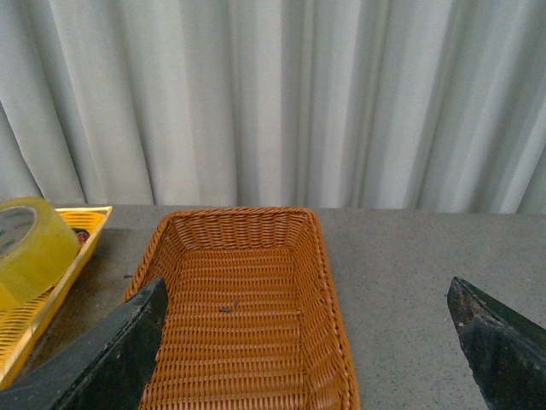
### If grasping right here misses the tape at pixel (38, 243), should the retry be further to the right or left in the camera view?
left

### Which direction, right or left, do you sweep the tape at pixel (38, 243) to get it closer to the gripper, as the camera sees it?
right

